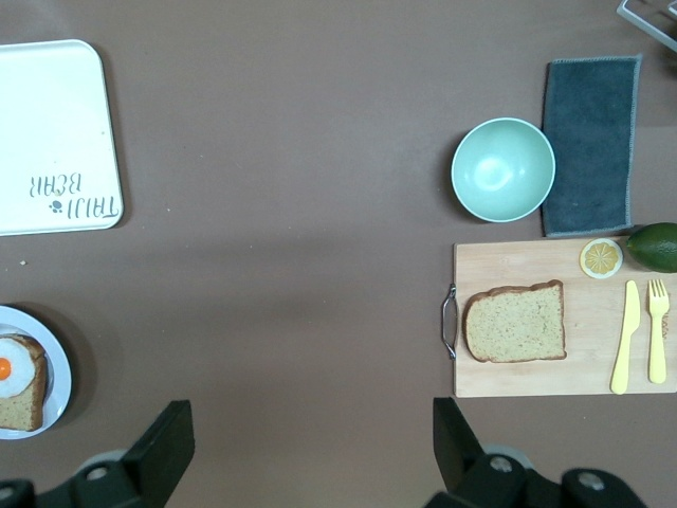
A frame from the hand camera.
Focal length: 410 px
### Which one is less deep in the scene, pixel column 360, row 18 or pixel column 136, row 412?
pixel column 360, row 18

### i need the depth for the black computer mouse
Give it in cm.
can't see any black computer mouse

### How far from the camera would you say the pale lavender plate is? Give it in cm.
63.1 centimeters

